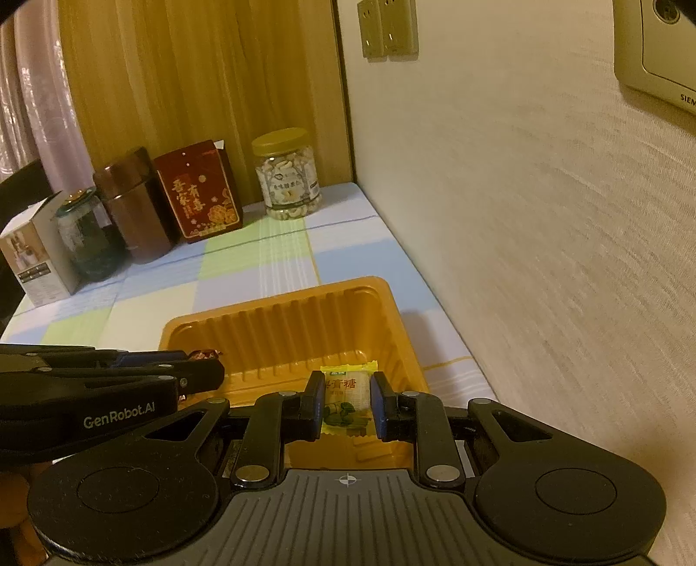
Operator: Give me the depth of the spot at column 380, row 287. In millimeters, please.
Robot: Looks like 281 millimeters.
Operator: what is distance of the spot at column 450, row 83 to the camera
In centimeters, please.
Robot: 20.5 centimeters.
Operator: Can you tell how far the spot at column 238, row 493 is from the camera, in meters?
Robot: Its depth is about 0.051 meters.
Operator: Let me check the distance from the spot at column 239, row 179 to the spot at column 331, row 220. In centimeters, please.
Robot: approx 21.1 centimeters
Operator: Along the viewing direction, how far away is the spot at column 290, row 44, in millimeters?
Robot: It's roughly 422 millimeters from the lens.
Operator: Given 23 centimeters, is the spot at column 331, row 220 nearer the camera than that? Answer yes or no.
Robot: no
